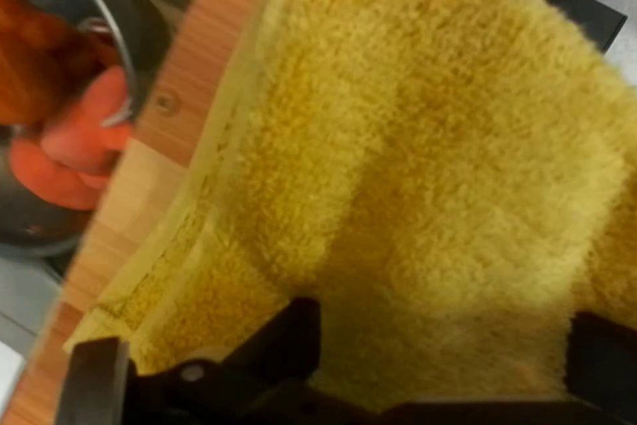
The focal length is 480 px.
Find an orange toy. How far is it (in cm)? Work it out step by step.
Position in the image: (50, 180)
Endpoints: (37, 195), (60, 165)
Size in pixels = √((60 - 37)² + (195 - 165)²) = 38 px
Actual size ≈ 1.8 cm
Distance = focal length · actual size / size in pixels = 480 · 1.8 / 38 = 22.7 cm
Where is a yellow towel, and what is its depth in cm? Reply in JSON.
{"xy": [443, 183], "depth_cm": 12.3}
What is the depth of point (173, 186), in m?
0.152
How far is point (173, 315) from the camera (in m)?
0.141
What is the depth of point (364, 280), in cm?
13.4
